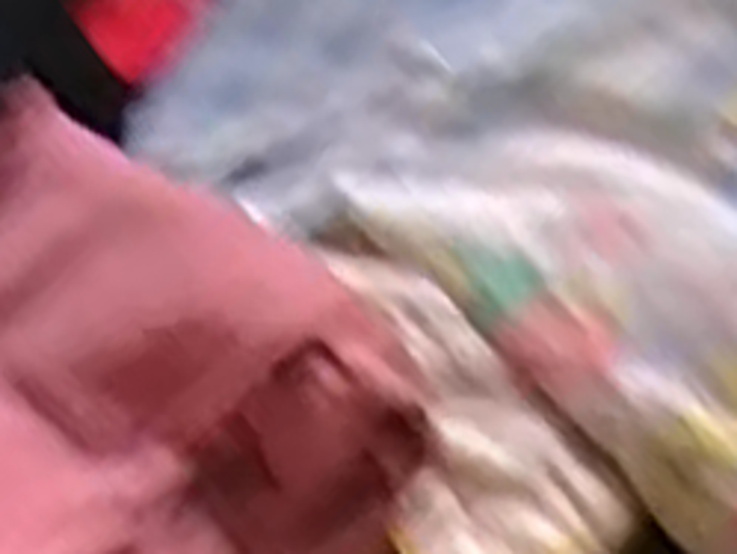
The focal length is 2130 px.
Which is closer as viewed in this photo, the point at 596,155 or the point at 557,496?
the point at 557,496

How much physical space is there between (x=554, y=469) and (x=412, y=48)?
0.631 feet

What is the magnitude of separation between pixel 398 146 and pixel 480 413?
0.394ft

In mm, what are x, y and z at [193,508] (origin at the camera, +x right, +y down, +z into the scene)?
(-60, 80, 736)

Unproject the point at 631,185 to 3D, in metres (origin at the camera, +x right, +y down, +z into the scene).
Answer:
(0.097, -0.034, 0.808)

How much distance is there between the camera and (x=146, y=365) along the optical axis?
29.77 inches

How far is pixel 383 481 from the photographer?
716 mm

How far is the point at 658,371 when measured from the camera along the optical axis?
75.7 cm

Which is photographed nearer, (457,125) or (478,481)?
(478,481)

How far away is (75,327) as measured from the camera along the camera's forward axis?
788 millimetres

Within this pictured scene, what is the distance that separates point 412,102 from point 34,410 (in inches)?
7.52

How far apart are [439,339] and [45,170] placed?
0.174 meters

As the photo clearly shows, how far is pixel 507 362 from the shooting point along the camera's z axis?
2.508ft

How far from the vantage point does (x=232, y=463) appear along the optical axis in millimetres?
732

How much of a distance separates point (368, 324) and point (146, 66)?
0.247m

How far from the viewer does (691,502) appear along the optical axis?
740mm

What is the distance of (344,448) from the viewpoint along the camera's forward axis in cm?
71.7

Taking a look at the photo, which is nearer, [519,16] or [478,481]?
[478,481]

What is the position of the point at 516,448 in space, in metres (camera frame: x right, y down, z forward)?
(0.051, 0.059, 0.750)

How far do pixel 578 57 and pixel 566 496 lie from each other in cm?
18.7

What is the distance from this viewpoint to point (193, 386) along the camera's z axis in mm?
740
